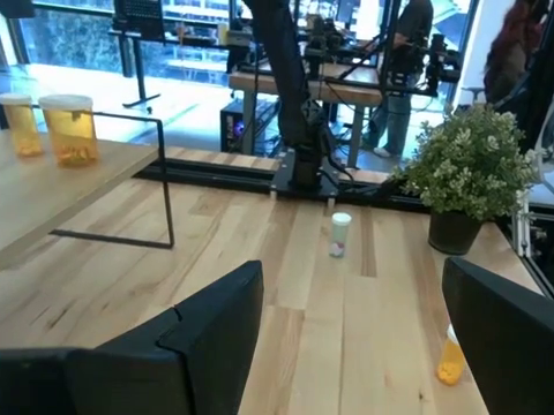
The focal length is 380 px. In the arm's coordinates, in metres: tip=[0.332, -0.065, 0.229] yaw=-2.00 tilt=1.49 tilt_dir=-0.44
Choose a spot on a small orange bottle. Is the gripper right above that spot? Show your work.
Small orange bottle: at (449, 369)
Going straight down, the gripper lands: below the picture
Gap right in the picture: about 0.146 m
Gap up in the picture: about 0.174 m
Picture right, in the arm's axes = (cos(yaw), sin(yaw)) = (cos(-2.00), sin(-2.00)) = (-0.416, -0.909)
Picture up, in the arm's axes = (-sin(yaw), cos(yaw)) = (0.909, -0.416)
Move = gap right * picture right + gap up * picture up = 0.146 * (-0.416, -0.909) + 0.174 * (0.909, -0.416) = (0.097, -0.205) m
Target = tip + move = (0.332, -0.065) + (0.097, -0.205) = (0.429, -0.270) m
Length of the move = sqrt(0.097^2 + (-0.205)^2) = 0.227 m
Lined up (within 0.02 m)? 0.227 >= 0.02, so no
